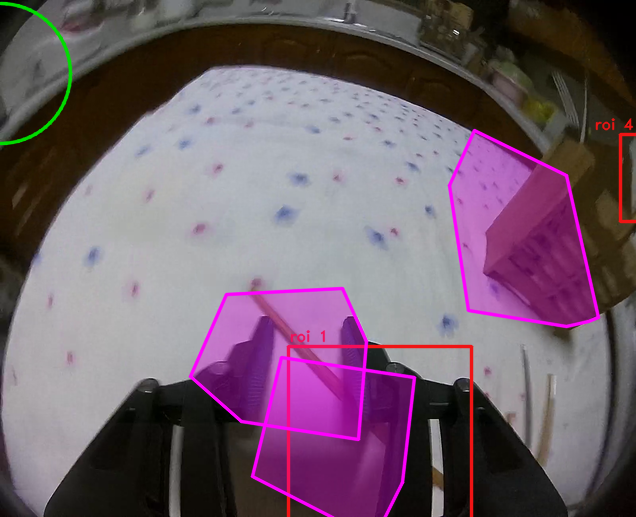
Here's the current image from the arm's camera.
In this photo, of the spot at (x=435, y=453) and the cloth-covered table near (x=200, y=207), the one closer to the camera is the spot at (x=435, y=453).
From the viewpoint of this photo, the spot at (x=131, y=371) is 9.7 centimetres away.
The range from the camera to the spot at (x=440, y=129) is 28.8 centimetres.
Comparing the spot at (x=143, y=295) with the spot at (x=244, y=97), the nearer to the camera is the spot at (x=143, y=295).
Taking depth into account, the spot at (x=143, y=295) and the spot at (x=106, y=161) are 15.8 centimetres apart.
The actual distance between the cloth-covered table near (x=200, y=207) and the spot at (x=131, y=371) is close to 11.2 centimetres.
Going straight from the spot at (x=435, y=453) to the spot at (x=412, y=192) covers 20.0 centimetres.
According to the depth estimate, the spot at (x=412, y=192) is 19.4 centimetres from the camera.
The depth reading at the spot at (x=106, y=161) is 16.3 centimetres.
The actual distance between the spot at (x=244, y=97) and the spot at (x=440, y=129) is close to 27.9 centimetres.
